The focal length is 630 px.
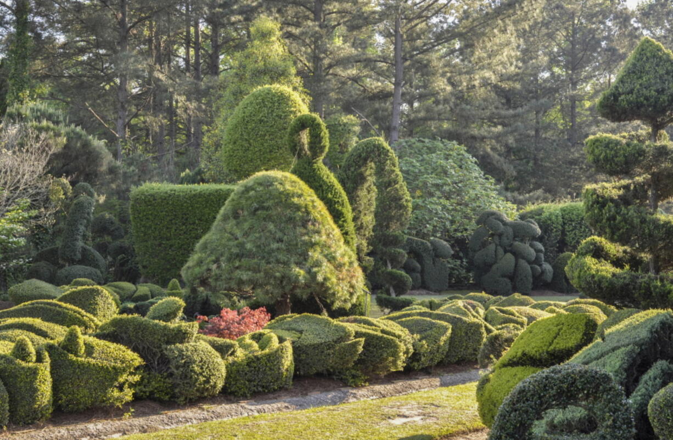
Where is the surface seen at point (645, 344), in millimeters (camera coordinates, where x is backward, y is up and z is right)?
(-4695, -924, 2288)

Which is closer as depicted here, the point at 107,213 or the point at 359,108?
the point at 107,213

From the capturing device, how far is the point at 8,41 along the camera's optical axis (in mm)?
24078

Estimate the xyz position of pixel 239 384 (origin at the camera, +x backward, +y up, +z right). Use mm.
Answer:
(-6625, -1722, -1017)

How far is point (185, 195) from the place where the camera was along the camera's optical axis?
1327 centimetres

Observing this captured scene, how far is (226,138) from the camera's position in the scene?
1429 cm

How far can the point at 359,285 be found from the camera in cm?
980

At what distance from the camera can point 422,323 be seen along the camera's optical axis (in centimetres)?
830

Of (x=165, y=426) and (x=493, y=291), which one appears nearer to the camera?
(x=165, y=426)

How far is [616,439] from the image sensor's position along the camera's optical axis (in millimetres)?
3795

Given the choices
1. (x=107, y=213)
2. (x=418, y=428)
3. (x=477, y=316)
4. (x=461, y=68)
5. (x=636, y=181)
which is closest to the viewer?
(x=418, y=428)

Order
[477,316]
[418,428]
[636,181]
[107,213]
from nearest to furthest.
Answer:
[418,428], [636,181], [477,316], [107,213]

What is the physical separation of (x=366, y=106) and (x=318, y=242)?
68.2ft

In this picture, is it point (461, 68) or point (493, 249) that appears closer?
point (493, 249)

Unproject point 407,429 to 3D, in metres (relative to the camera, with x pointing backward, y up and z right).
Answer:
(-5.68, -1.87, 0.64)

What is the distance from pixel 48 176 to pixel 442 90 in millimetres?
17440

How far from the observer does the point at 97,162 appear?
1866 centimetres

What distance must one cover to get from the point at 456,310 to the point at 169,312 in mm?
4229

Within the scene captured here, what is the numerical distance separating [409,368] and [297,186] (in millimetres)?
3250

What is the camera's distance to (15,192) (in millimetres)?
14773

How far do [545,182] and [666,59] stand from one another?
85.5 ft

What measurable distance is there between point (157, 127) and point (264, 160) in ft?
53.3

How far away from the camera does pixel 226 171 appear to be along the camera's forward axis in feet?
50.4
